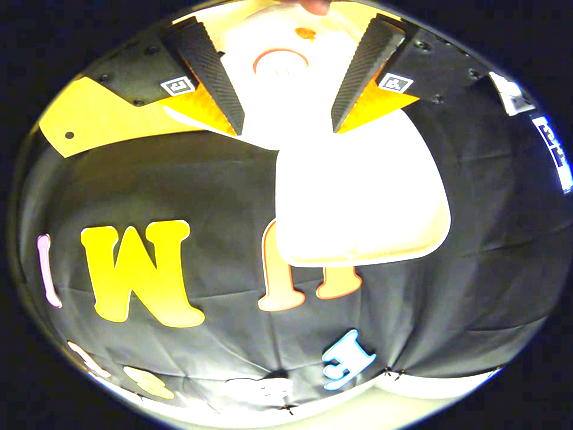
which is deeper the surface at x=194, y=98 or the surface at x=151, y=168 the surface at x=151, y=168
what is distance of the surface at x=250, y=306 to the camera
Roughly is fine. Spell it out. forty-two centimetres
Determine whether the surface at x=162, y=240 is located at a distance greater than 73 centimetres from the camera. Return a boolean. false
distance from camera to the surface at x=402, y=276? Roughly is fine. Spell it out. fifty-three centimetres
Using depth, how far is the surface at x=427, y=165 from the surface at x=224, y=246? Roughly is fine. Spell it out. forty-two centimetres
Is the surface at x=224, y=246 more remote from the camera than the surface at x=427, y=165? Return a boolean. true
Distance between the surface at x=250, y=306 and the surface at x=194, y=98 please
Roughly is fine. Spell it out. forty-eight centimetres
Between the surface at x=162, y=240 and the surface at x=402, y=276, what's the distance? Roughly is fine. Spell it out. seventy-one centimetres
